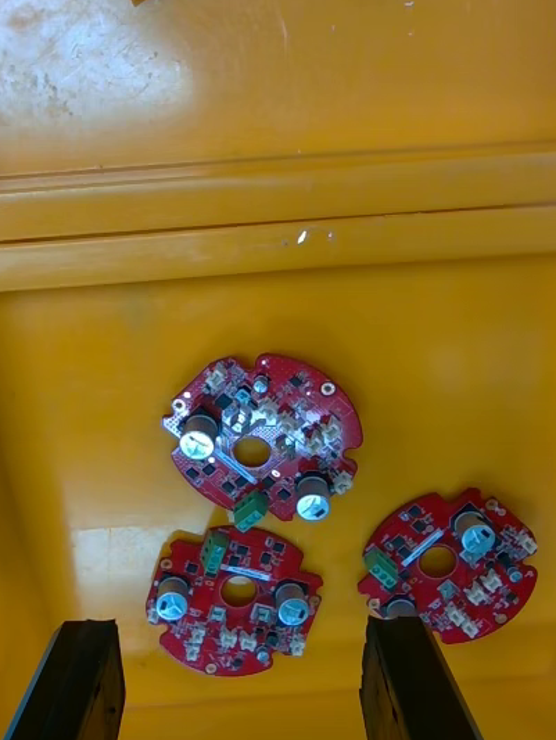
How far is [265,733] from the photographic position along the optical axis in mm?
312

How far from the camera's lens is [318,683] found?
12.88 inches

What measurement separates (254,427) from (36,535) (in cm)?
13.3

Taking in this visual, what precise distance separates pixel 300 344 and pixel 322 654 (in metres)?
0.19

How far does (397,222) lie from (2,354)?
0.600ft

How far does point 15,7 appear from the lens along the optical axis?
0.659ft

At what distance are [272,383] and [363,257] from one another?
86mm

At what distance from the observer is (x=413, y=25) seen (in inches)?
8.46

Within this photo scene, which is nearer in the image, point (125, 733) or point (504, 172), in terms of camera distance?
point (504, 172)

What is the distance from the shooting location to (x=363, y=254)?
0.18 meters

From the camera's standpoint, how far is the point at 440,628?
0.992 ft

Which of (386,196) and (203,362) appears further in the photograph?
(203,362)

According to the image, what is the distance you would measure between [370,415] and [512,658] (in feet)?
0.62

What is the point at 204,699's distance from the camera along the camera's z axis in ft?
1.07

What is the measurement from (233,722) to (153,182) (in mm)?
307

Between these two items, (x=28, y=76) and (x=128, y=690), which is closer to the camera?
(x=28, y=76)

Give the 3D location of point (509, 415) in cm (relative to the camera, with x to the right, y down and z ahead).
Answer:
(11.4, 2.2, 27.4)

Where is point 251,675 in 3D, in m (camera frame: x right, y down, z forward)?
(-0.016, 0.184, 0.322)

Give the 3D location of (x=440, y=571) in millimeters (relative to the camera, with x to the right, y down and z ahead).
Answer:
(88, 109, 298)

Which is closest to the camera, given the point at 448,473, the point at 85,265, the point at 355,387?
the point at 85,265

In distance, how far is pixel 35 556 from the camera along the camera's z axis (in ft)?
0.93

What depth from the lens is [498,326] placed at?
258mm

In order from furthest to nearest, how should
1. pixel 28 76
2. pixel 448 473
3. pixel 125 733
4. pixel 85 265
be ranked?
pixel 125 733
pixel 448 473
pixel 28 76
pixel 85 265
